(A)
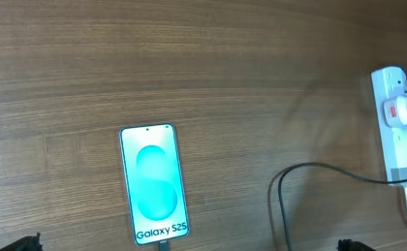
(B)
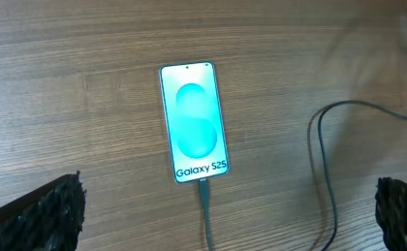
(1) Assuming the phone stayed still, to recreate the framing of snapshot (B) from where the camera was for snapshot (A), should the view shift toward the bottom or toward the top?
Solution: toward the bottom
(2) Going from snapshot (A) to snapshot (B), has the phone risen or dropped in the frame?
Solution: risen
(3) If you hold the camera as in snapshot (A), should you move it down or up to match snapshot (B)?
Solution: down
